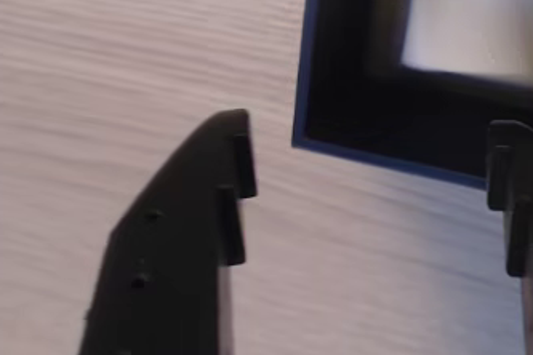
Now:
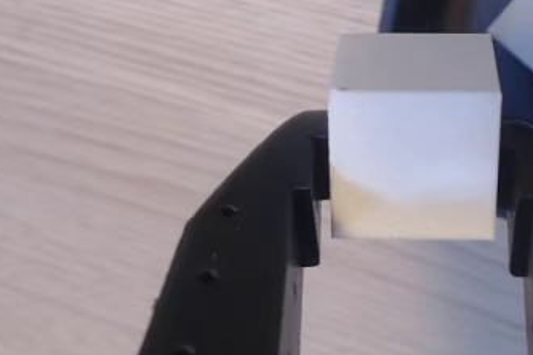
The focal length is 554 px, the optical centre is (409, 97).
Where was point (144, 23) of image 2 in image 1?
[85, 10]
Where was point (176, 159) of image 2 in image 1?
[132, 143]
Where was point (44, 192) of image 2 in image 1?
[6, 187]
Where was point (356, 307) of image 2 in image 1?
[322, 272]
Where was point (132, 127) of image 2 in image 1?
[85, 115]
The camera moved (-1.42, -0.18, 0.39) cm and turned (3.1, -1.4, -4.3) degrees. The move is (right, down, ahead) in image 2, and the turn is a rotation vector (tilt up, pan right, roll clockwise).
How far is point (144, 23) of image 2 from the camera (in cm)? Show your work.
Same point in image 1: (85, 10)
Lens distortion: small
Corrected for the turn = (85, 10) rotated by (-3.1, 1.4, 4.3) degrees = (112, 18)
Parallax in x = 112 - 144 = -32 px
Pixels from centre = 112 - 409 = -297 px
Depth = (focal length * move right - pixels from centre * move ahead) / parallax = (554 * (-1.42) - (-297) * 0.39) / (-32) = (-786.68 - (-115.83)) / (-32) = -670.85 / (-32) = 21.0 cm
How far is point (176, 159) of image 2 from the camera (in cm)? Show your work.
Same point in image 1: (132, 143)
Lens distortion: small
Corrected for the turn = (132, 143) rotated by (-3.1, 1.4, 4.3) degrees = (144, 152)
Parallax in x = 144 - 176 = -32 px
Pixels from centre = 144 - 409 = -265 px
Depth = (focal length * move right - pixels from centre * move ahead) / parallax = (554 * (-1.42) - (-265) * 0.39) / (-32) = (-786.68 - (-103.35)) / (-32) = -683.33 / (-32) = 21.4 cm
